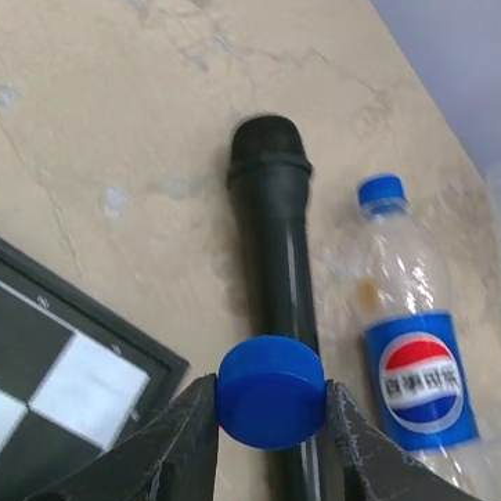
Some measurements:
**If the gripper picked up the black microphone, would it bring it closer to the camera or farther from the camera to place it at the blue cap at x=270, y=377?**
Closer.

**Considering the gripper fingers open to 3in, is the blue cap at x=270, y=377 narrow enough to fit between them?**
Yes.

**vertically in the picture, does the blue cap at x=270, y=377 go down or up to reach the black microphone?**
Up.

